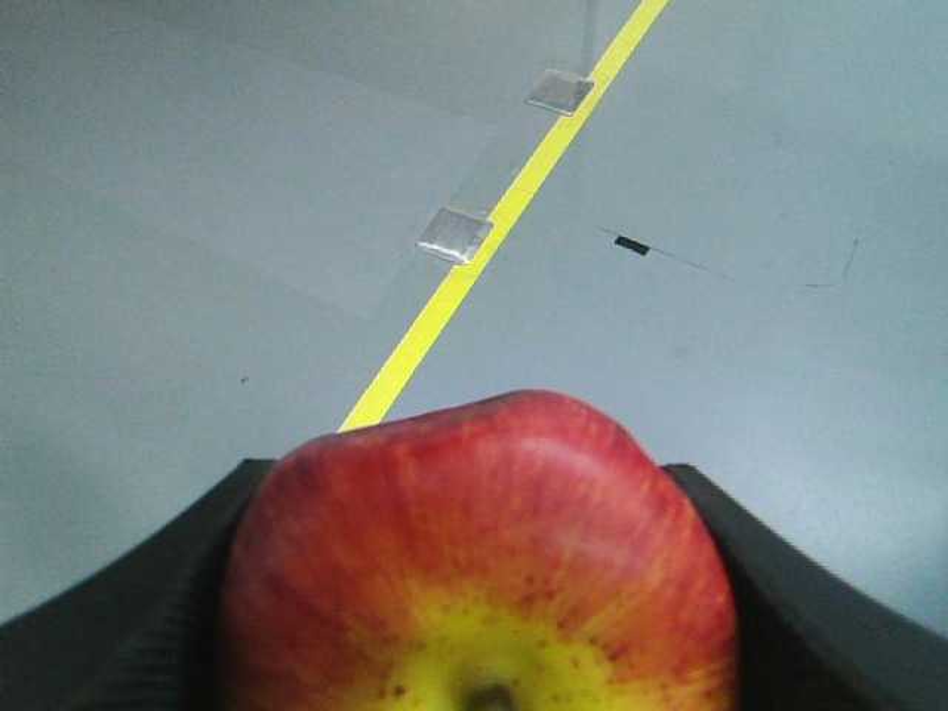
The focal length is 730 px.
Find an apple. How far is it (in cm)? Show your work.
Position in the image: (492, 554)
Edges: (231, 551), (716, 551)
Apparent size = 716 − 231 = 485 px
Real size ≈ 6.2 cm
Depth = focal length × real size ÷ apparent size = 730 × 6.2 ÷ 485 = 9.3 cm
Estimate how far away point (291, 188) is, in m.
1.570
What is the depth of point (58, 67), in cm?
189.8
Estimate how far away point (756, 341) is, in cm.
123.7
